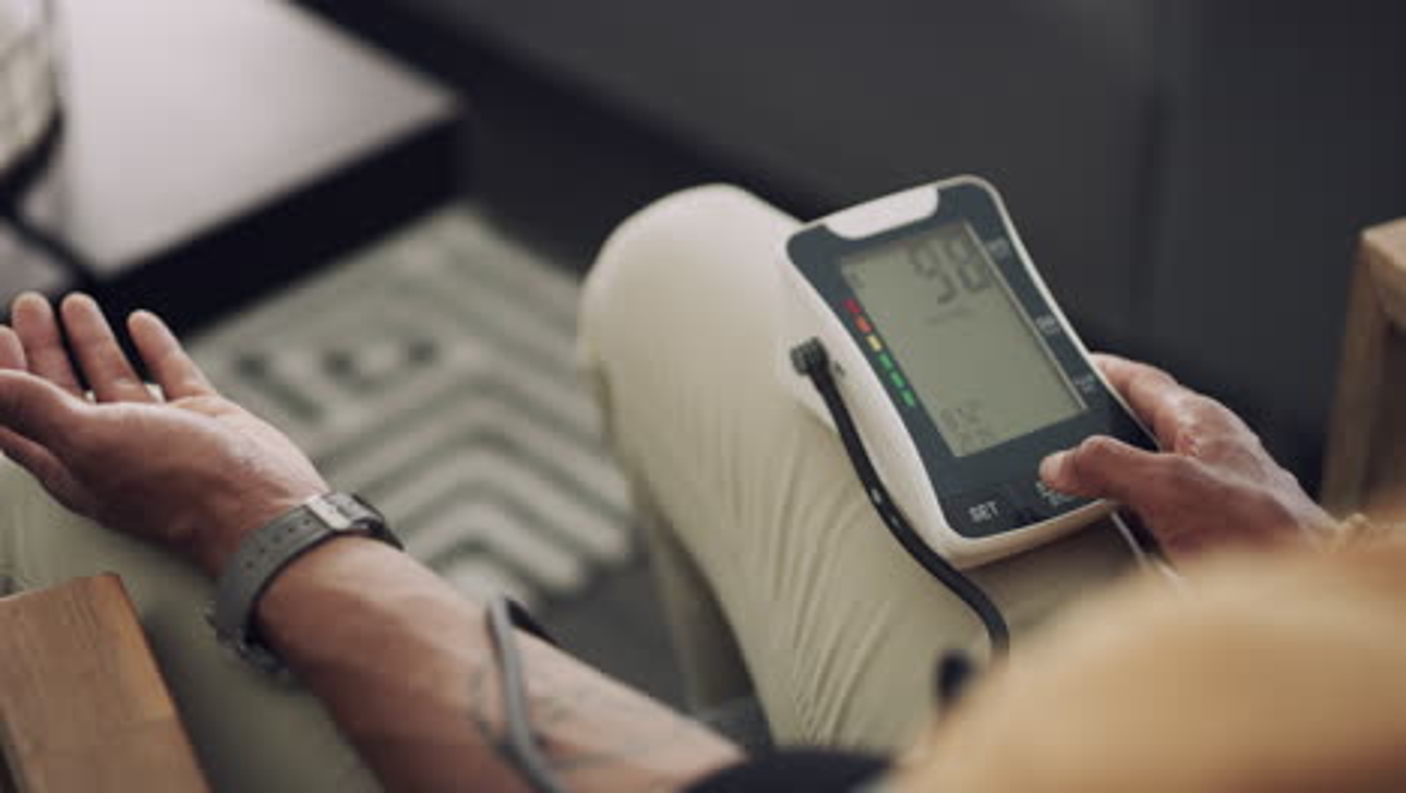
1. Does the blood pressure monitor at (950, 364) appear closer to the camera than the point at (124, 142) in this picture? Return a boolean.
True
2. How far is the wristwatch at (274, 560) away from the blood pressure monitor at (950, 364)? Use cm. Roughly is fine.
Around 27 cm.
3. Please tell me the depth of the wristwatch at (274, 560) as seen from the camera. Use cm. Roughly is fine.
Around 103 cm.
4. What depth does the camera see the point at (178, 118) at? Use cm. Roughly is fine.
Around 141 cm.
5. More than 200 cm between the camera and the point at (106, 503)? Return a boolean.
False
